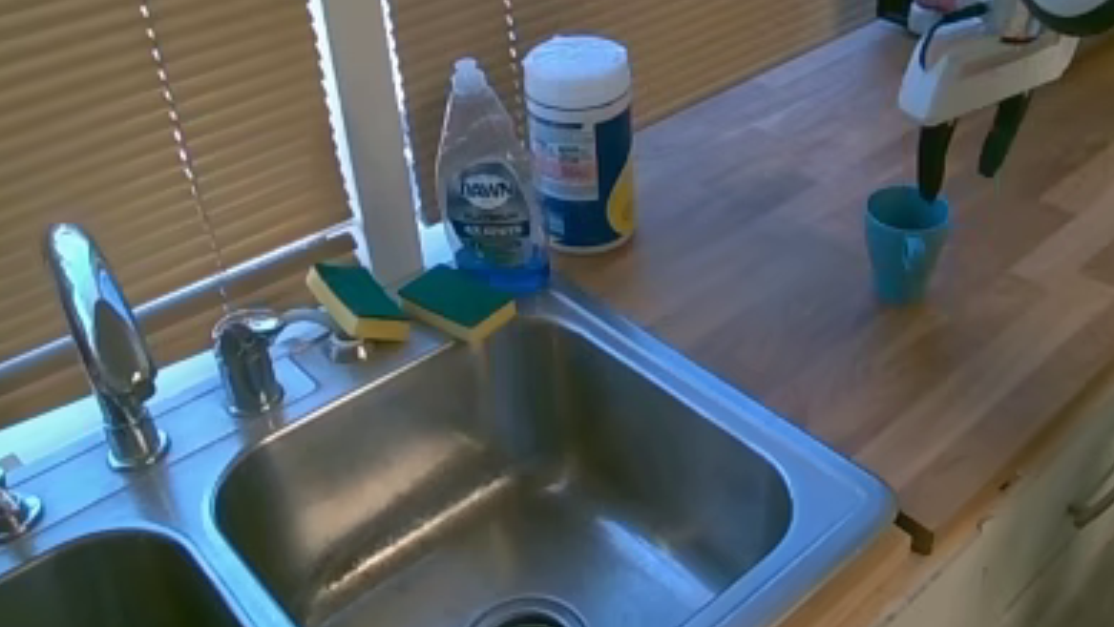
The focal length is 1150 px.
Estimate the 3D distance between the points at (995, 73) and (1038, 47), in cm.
5.8
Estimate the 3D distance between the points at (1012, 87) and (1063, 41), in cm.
6.7
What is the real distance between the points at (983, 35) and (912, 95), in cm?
7.5
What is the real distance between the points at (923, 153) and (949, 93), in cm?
8.4
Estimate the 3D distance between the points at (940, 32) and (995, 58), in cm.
7.5
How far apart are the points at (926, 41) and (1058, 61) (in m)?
0.183
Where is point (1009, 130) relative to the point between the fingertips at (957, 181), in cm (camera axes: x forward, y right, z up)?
-1.2, 4.4, 4.7
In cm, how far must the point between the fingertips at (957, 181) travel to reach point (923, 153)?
7.2
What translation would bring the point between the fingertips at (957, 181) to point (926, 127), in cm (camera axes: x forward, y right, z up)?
-6.9, -4.5, 4.7
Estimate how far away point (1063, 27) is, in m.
0.806
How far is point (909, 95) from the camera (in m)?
0.945
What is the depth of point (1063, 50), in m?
1.023
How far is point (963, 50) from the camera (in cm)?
92.3
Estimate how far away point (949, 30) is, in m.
0.923
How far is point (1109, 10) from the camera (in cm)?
77.9
